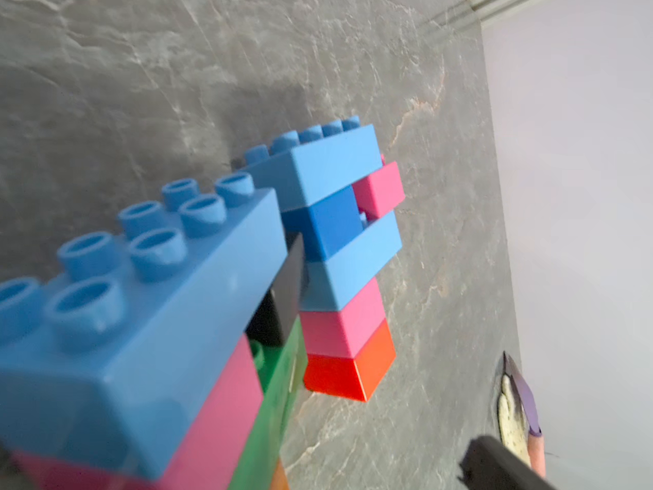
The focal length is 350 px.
> left/right + up/down from the tool axis to the lego located at (309,165)
No need to be exact. Spell it out.
one centimetre right, six centimetres up
> Checking: how far is the pink brick located at (337,332) from my camera right now? No need to be exact. Spell it out.
thirteen centimetres
> Operator question: is the pink brick located at (337,332) on the right of the gripper? Return a boolean.
true
> Find the distance between the lego located at (309,165) and the camera. No need to be exact. Spell it out.
twelve centimetres
